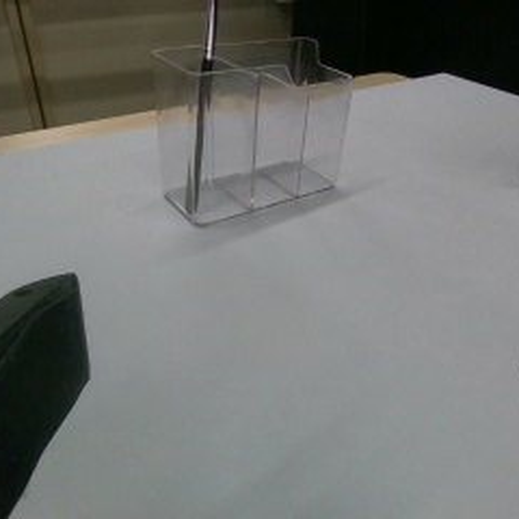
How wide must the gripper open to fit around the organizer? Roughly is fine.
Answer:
13 cm.
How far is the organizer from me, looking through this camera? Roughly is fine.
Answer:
29 cm.
